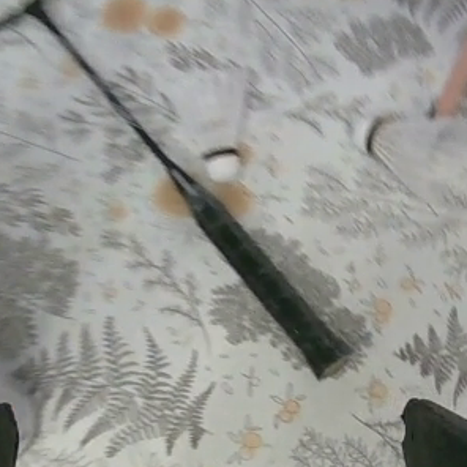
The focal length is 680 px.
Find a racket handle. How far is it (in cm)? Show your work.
Pixel: (324, 349)
Edges: (205, 199), (339, 369)
Size in the image = √((339 − 205)² + (369 − 199)²) = 216 px
Real size ≈ 16.2 cm
Depth = focal length × real size ÷ size in the image = 680 × 16.2 ÷ 216 = 51.0 cm
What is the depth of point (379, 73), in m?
0.531
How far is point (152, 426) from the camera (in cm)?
49.7
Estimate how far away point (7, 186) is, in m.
0.566
